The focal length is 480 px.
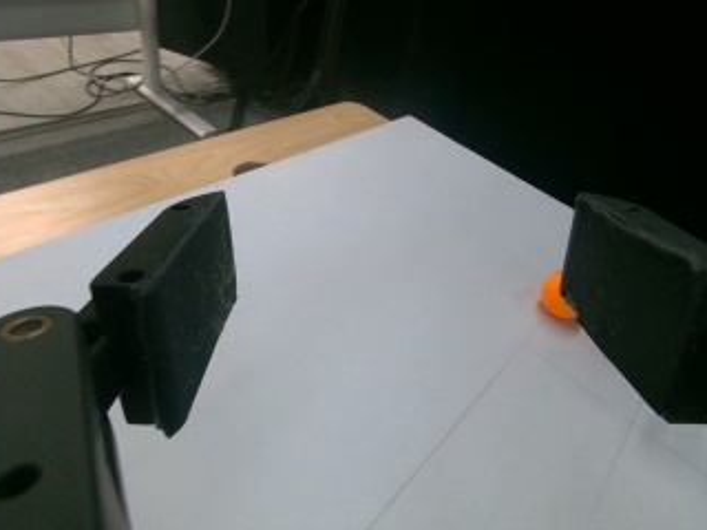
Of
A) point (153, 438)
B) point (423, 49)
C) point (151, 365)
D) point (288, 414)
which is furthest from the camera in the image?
point (423, 49)

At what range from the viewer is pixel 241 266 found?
37.8 cm

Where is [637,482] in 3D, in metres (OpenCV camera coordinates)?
(0.184, 0.141, 0.302)

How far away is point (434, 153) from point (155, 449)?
460mm

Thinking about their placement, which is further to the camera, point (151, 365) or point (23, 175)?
point (23, 175)

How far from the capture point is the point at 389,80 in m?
1.54

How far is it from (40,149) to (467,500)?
69.48 inches

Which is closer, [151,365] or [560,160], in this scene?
[151,365]

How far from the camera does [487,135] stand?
133.3cm

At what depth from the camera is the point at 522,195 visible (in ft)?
1.84

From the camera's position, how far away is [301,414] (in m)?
0.29

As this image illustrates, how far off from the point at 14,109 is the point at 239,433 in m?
1.93

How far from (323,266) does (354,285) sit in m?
0.03

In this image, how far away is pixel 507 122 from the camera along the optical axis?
1.27 meters

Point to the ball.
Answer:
(555, 299)

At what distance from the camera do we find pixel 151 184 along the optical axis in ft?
1.54

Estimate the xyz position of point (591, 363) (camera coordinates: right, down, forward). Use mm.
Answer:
(190, 78, 375)

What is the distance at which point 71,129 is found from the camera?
66.49 inches
